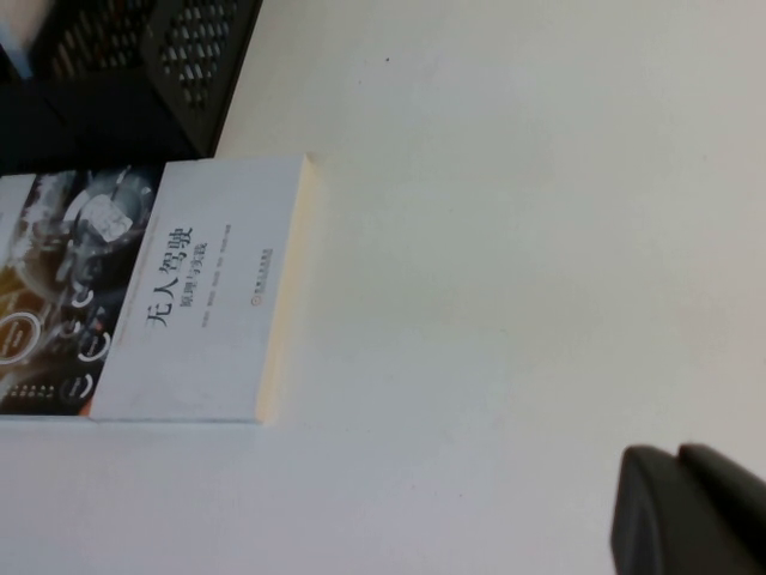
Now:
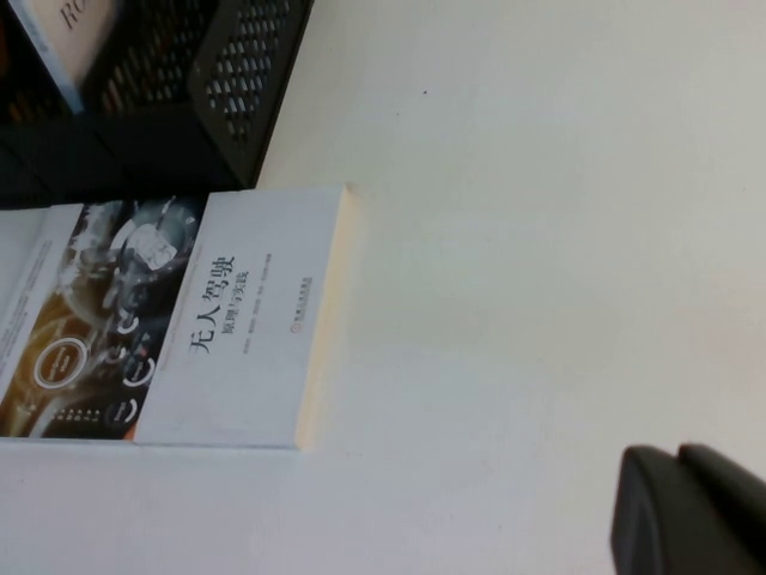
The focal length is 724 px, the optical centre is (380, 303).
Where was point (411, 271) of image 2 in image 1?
[373, 242]
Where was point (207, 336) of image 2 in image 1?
[165, 309]
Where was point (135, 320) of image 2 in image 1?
[90, 293]
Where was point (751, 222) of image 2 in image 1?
[710, 191]
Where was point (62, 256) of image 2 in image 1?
[14, 229]
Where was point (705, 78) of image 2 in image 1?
[667, 47]
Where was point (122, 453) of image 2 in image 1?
[77, 430]
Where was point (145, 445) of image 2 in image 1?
[102, 420]
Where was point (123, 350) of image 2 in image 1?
[78, 324]
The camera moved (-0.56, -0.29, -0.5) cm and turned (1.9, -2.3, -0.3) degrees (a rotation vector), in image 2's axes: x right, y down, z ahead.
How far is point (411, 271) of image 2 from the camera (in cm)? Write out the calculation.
In image 1: (373, 242)
Lens distortion: small
Without the rotation = (373, 242) rotated by (-1.9, 2.3, 0.3) degrees = (402, 266)
Shift in x = 402 - 411 = -9 px, too small to triangulate
Depth by eye ≈ 46.2 cm
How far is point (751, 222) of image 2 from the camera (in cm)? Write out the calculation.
In image 1: (710, 191)
Lens distortion: small
Without the rotation = (710, 191) rotated by (-1.9, 2.3, 0.3) degrees = (745, 215)
Shift in y = 215 - 222 = -7 px, too small to triangulate
Depth by eye ≈ 41.9 cm
